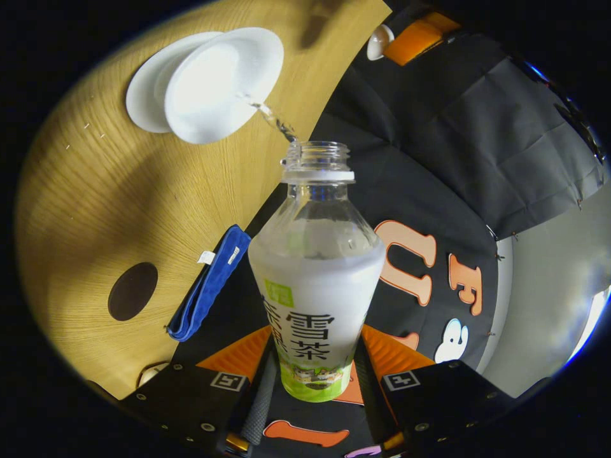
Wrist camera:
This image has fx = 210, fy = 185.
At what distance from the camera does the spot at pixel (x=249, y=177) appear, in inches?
14.5 in
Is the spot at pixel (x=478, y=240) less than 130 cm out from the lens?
Yes
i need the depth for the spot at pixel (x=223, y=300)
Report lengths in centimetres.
44.4 cm
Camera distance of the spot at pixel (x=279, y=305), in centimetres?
7.6 cm
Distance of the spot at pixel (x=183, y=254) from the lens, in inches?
10.8 in
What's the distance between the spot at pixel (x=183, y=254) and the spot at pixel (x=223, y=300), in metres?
0.230 m
